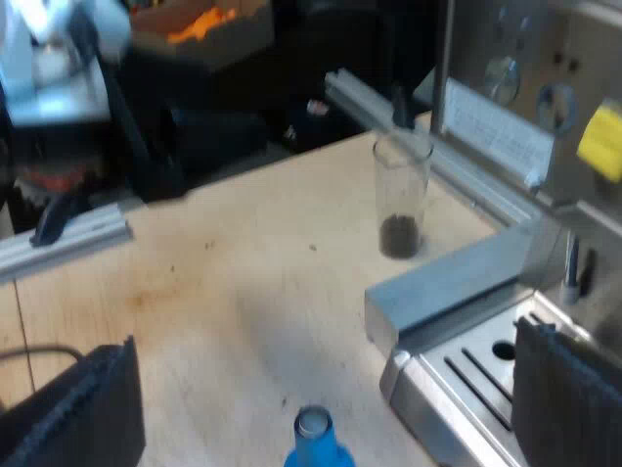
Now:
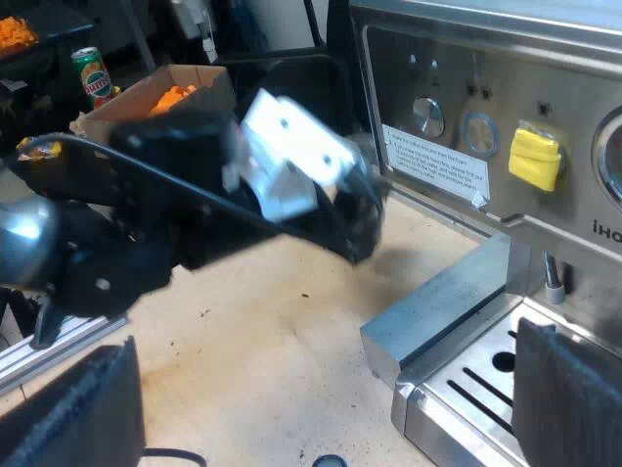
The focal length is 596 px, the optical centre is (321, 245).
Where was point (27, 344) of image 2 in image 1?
[28, 239]
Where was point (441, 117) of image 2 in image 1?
[515, 83]
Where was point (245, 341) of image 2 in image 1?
[246, 281]
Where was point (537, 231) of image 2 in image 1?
[589, 221]
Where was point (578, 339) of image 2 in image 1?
[579, 340]
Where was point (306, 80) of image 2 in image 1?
[349, 34]
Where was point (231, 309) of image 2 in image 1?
[236, 247]
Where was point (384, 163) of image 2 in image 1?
[439, 121]
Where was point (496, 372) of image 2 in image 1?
[494, 359]
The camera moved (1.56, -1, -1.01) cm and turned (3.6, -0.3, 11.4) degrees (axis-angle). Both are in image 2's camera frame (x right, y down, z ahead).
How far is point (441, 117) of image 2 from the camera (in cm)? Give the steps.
Same point in image 1: (515, 83)
Lens distortion: small
Without the rotation = (515, 83) rotated by (-3.6, 0.3, -11.4) degrees = (483, 87)
Disparity in x = 483 - 441 = 42 px
Pixels from centre = 483 - 321 = 162 px
Depth = (focal length × move right - pixels from centre × move ahead) / disparity = (596 × 1.56 - 162 × (-1.01)) / 42 = (929.76 - (-163.62)) / 42 = 1093.38 / 42 = 26.0 cm
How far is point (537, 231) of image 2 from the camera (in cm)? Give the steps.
Same point in image 1: (589, 221)
Lens distortion: small
Without the rotation = (589, 221) rotated by (-3.6, 0.3, -11.4) degrees = (586, 205)
Disparity in x = 586 - 537 = 49 px
Pixels from centre = 586 - 321 = 265 px
Depth = (focal length × move right - pixels from centre × move ahead) / disparity = (596 × 1.56 - 265 × (-1.01)) / 49 = (929.76 - (-267.65)) / 49 = 1197.41 / 49 = 24.4 cm
